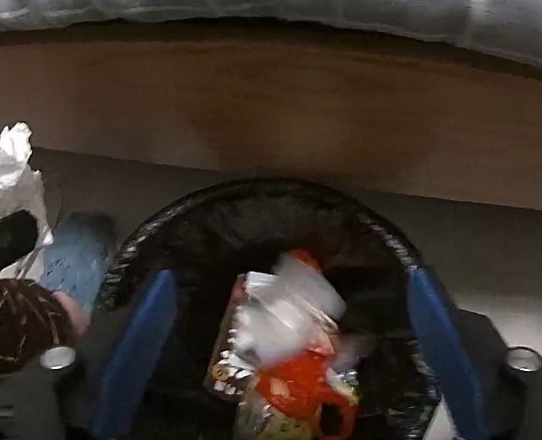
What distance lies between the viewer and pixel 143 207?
624 mm

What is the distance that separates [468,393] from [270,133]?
221 mm

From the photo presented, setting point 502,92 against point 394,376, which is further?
point 394,376

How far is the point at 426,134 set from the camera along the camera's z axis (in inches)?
9.25

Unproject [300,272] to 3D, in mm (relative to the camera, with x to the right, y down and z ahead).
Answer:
(29, 51, 411)

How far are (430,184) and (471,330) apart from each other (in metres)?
0.23

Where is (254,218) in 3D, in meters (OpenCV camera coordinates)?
(-0.015, -0.001, 0.377)

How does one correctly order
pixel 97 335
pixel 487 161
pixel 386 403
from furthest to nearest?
1. pixel 386 403
2. pixel 487 161
3. pixel 97 335

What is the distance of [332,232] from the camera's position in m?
0.36

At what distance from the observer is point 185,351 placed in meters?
0.45

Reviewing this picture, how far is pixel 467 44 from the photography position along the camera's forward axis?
0.14 meters

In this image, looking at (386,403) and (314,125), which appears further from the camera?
(386,403)

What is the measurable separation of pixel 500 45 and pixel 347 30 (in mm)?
73

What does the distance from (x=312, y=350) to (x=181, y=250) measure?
0.16 m

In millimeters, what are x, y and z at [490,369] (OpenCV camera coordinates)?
(44, 32, 76)

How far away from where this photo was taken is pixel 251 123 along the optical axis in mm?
265

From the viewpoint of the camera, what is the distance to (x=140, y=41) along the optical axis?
19.9cm

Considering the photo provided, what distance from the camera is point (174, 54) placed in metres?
0.21

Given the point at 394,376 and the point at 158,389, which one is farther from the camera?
the point at 158,389

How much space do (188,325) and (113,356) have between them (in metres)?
0.38

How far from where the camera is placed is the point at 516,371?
0.234 feet

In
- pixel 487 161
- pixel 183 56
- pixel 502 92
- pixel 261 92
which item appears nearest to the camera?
pixel 502 92
